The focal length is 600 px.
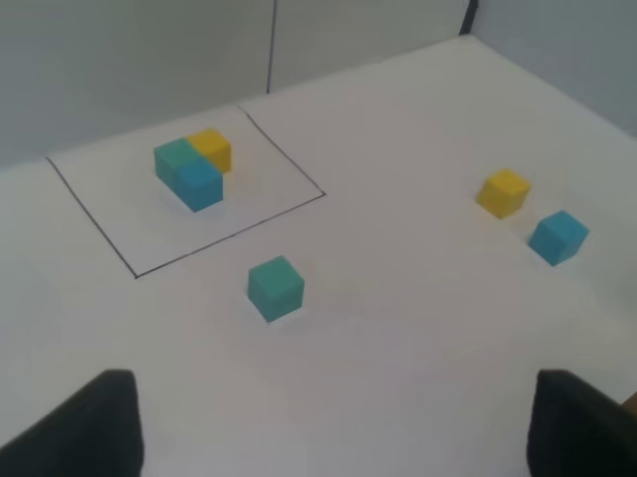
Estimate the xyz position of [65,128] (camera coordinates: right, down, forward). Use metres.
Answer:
(-0.283, -0.120, 0.686)

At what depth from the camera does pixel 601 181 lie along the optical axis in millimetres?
712

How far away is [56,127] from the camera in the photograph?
0.680 m

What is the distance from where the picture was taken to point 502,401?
506 millimetres

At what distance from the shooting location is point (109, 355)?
508 millimetres

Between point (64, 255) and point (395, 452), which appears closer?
point (395, 452)

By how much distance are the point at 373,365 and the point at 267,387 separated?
9.3 cm

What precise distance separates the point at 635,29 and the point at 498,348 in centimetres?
50.3

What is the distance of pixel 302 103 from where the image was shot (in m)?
0.784

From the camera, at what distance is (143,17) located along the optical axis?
0.638 meters

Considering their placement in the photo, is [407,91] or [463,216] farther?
[407,91]

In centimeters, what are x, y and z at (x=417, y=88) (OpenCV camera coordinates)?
(13.6, -19.8, 82.3)

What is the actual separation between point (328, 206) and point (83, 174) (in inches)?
10.55

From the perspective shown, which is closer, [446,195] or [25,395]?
[25,395]

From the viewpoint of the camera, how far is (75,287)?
55.3 cm

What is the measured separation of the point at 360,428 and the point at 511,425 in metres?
0.122

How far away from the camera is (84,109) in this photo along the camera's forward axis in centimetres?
68.5

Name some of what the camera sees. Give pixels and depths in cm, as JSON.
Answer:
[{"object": "loose teal-green cube", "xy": [276, 288], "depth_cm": 52.7}]
